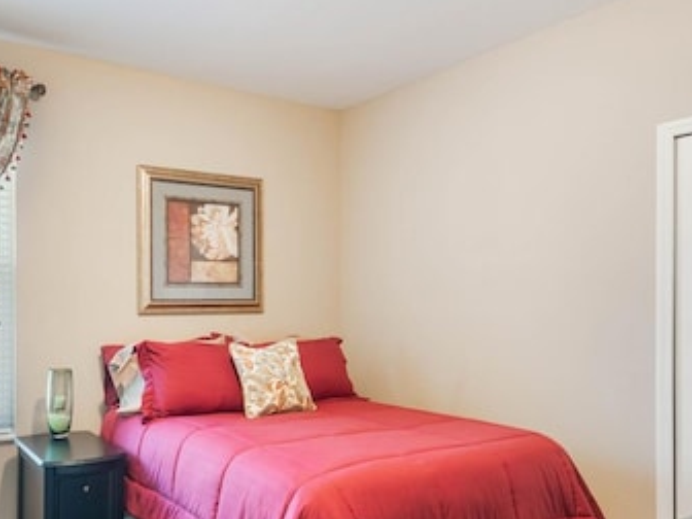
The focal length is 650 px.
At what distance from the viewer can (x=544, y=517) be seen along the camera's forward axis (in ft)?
7.91

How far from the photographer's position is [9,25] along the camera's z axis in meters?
3.09

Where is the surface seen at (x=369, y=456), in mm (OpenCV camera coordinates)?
(80, 697, 2274)

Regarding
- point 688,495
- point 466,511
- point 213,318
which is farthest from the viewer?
point 213,318

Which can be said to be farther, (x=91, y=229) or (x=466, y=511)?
(x=91, y=229)

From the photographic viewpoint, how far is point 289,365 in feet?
11.2

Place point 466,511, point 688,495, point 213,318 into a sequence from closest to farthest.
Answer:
point 466,511 → point 688,495 → point 213,318

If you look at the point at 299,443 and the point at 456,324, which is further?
the point at 456,324

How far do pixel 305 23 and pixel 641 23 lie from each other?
146 cm

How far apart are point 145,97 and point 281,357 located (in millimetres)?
1682

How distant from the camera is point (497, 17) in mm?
3157

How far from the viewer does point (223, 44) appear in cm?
339

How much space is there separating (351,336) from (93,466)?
2.04 meters

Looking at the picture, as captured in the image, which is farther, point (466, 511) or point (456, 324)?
point (456, 324)

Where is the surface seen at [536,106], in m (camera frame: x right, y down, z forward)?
(0.92, -0.74, 3.30)

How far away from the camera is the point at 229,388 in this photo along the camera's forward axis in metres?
3.24

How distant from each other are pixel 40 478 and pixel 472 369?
86.8 inches

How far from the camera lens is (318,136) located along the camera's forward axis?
14.7 feet

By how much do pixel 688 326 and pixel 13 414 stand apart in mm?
3141

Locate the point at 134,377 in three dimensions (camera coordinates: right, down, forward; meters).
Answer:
(-1.09, 0.61, 3.27)

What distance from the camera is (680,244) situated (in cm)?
275

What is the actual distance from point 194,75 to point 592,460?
293cm

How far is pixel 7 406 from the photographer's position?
319 centimetres
